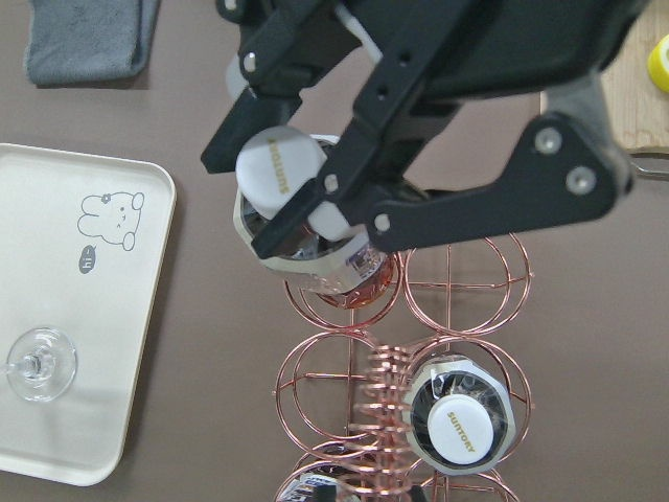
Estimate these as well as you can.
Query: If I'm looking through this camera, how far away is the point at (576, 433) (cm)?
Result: Depth: 42.8 centimetres.
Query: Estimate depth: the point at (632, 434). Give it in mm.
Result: The depth is 425 millimetres.
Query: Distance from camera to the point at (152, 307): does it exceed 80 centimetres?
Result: no
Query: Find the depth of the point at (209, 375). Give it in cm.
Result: That's 45.4 centimetres.
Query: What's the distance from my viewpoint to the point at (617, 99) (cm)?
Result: Depth: 46.0 centimetres.
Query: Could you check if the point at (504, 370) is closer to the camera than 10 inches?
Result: no
